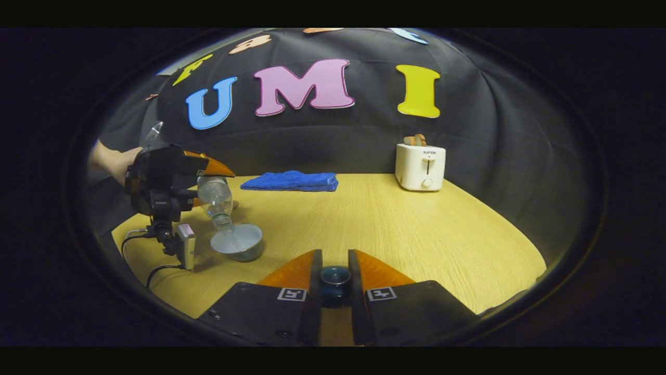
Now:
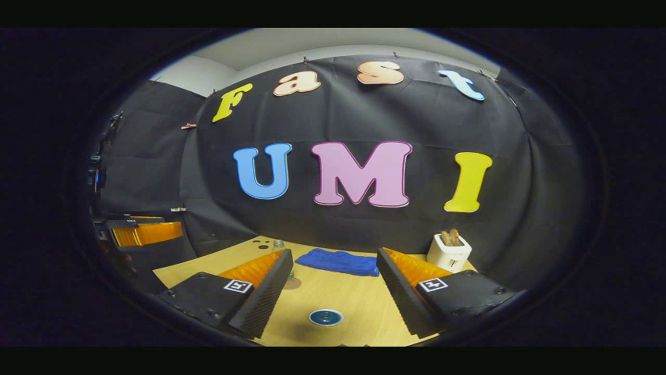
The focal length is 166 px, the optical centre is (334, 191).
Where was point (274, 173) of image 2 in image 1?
[220, 102]
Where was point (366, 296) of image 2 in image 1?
[315, 202]
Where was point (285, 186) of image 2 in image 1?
[229, 108]
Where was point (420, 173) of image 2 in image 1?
[362, 76]
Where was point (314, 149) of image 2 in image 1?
[256, 74]
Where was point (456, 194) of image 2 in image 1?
[407, 97]
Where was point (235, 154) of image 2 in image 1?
[187, 99]
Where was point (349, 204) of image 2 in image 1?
[291, 111]
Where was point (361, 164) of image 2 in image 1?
[299, 76]
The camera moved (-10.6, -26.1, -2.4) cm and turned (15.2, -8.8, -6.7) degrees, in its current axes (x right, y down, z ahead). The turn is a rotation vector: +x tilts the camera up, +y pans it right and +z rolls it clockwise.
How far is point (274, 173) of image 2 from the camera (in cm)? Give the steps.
Match in image 1: (220, 102)
Lens distortion: too large to triangulate
Depth ≈ 72.2 cm
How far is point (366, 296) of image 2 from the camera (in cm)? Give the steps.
Match in image 1: (315, 202)
Lens distortion: too large to triangulate
Depth ≈ 46.3 cm
